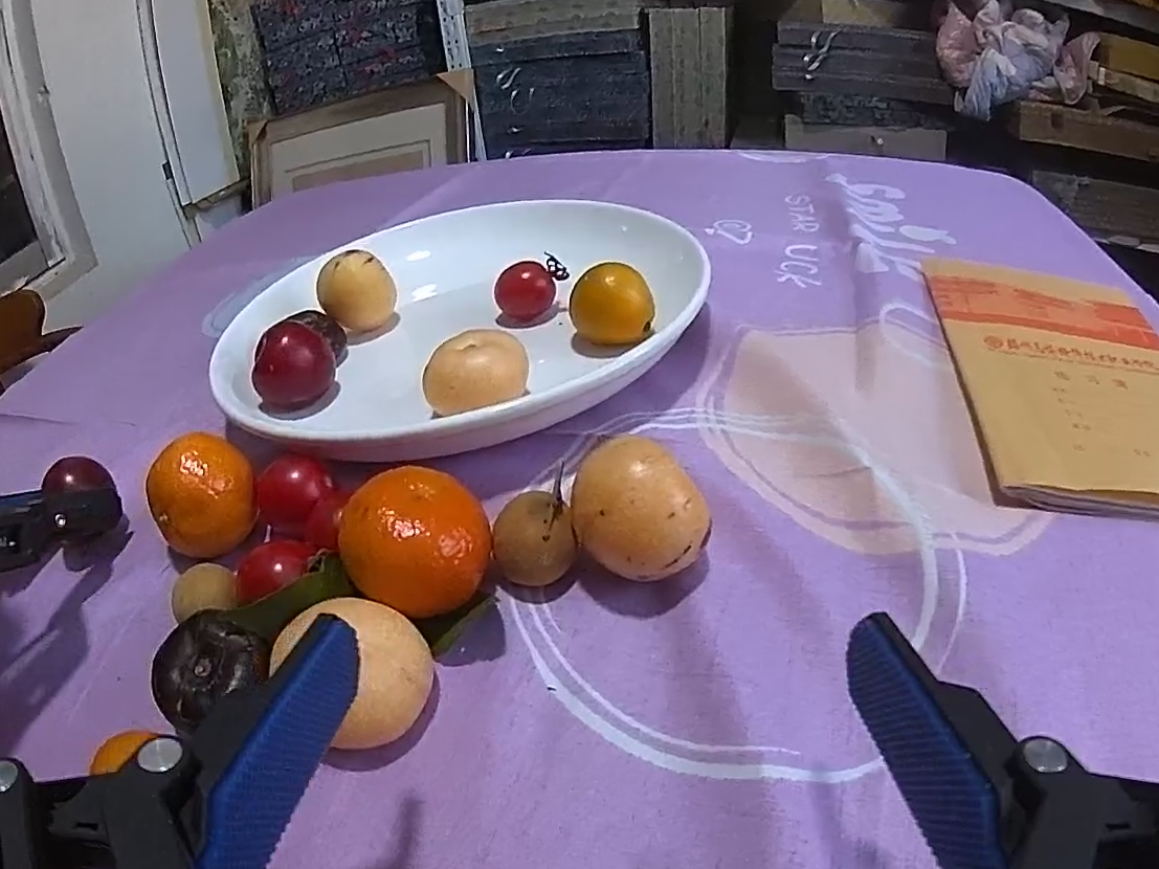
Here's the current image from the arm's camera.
gripper aperture needed for the cherry tomato seen at (525, 290), in cm?
3.3

Is the red plum seen at (294, 366) or is the pale round fruit seen at (386, 681) the farther one from the camera?
red plum

How far into the scene is the small orange-yellow fruit seen at (611, 304), counting from the camera, in cm?
27.8

What's the camera depth reading for the cherry tomato seen at (525, 290), in cm?
31.2

